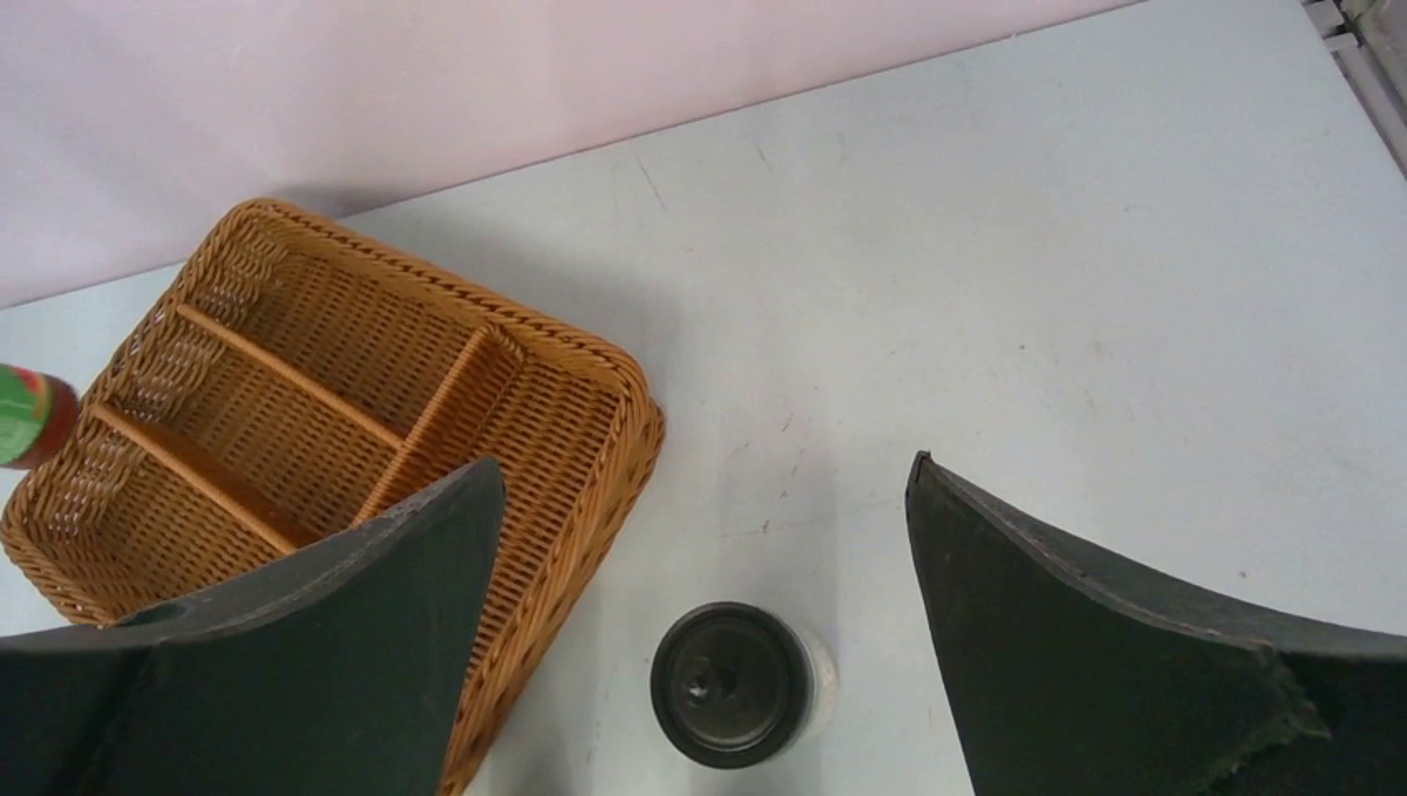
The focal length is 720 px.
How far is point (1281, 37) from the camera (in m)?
0.431
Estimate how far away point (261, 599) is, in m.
0.078
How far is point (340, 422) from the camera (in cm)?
50.3
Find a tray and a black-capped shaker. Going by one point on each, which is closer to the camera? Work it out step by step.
Tray: pixel (548, 499), depth ≈ 44.1 cm
Black-capped shaker: pixel (732, 682), depth ≈ 27.1 cm
Compare the depths: 27.1 < 44.1
Closer to the camera: black-capped shaker
